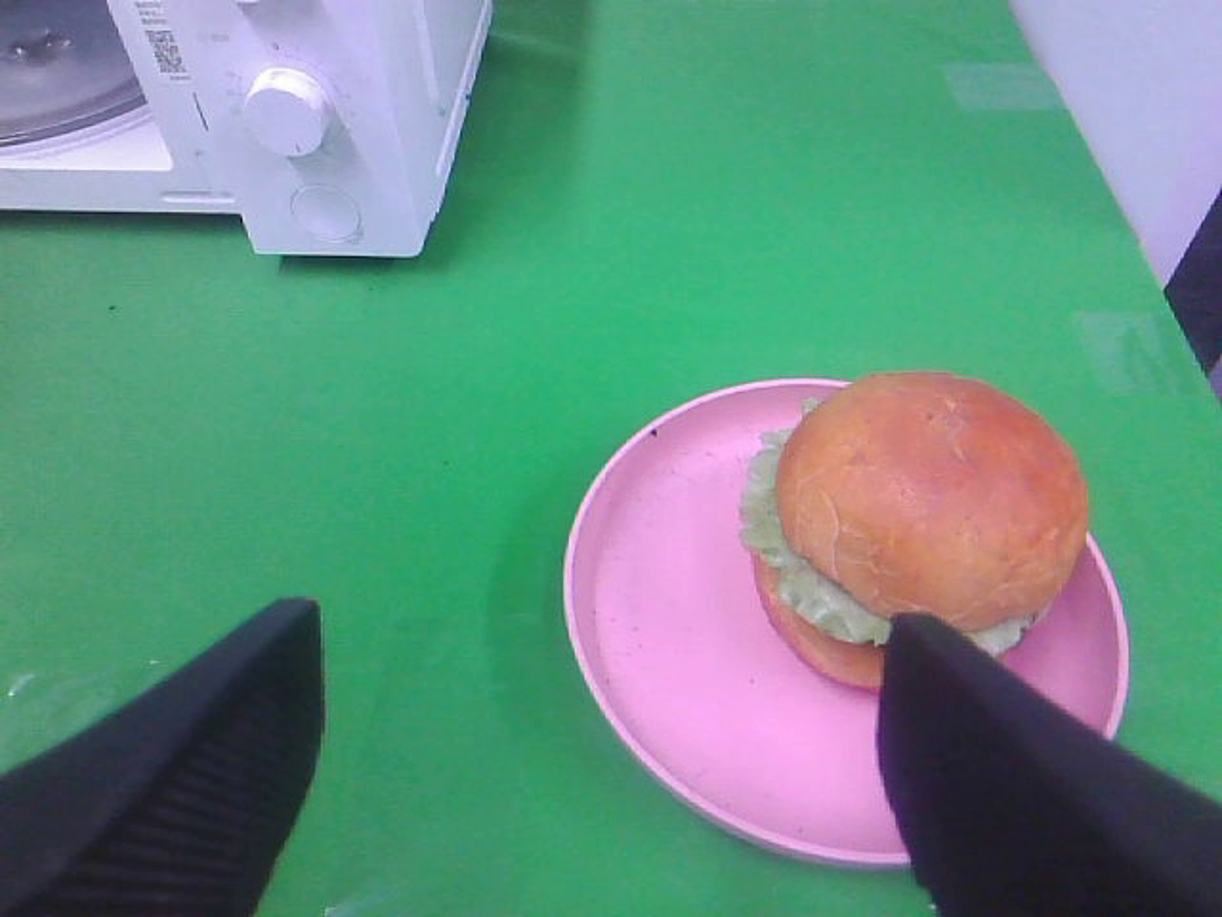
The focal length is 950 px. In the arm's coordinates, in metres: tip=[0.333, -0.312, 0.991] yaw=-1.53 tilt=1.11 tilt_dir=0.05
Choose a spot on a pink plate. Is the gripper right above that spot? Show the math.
Pink plate: pixel (667, 629)
Going straight down, the gripper lands: below the image
Gap right in the image ~ 0.020 m
Gap up in the image ~ 0.142 m
Image right, in the arm's axes = (cos(yaw), sin(yaw)) = (cos(-1.53), sin(-1.53)) = (0.041, -0.999)
Image up, in the arm's axes = (-sin(yaw), cos(yaw)) = (0.999, 0.041)
Move = gap right * image right + gap up * image up = 0.020 * (0.041, -0.999) + 0.142 * (0.999, 0.041) = (0.143, -0.014) m
Target = tip + move = (0.333, -0.312) + (0.143, -0.014) = (0.476, -0.326) m
Distance to move = sqrt(0.143**2 + (-0.014)**2) = 0.144 m
Lined up (within 0.02 m)? 0.144 >= 0.02, so no
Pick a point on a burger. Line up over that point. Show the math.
Burger: pixel (928, 514)
Going straight down, the gripper lands: below the image
Gap right in the image ~ 0.097 m
Gap up in the image ~ 0.131 m
Image right, in the arm's axes = (cos(yaw), sin(yaw)) = (cos(-1.53), sin(-1.53)) = (0.041, -0.999)
Image up, in the arm's axes = (-sin(yaw), cos(yaw)) = (0.999, 0.041)
Move = gap right * image right + gap up * image up = 0.097 * (0.041, -0.999) + 0.131 * (0.999, 0.041) = (0.135, -0.092) m
Target = tip + move = (0.333, -0.312) + (0.135, -0.092) = (0.468, -0.404) m
Distance to move = sqrt(0.135**2 + (-0.092)**2) = 0.163 m
Lined up before moving (within 0.02 m)? 0.163 >= 0.02, so no
